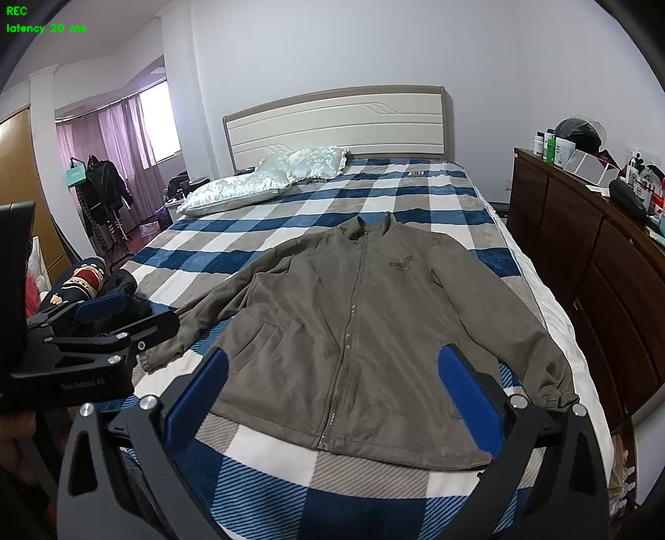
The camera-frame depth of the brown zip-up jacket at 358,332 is 46.5 centimeters.
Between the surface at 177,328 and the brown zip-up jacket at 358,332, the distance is 35.8 centimeters.
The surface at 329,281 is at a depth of 60.9 centimeters.
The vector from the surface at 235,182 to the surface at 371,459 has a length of 141.1 centimeters.
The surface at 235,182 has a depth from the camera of 129.2 centimeters.
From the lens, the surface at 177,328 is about 14.9 centimeters away.
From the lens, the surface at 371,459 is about 29.0 centimeters away.
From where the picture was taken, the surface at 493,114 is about 126.0 centimeters away.
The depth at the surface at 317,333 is 47.1 centimeters.
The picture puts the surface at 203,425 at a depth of 34.7 centimeters.
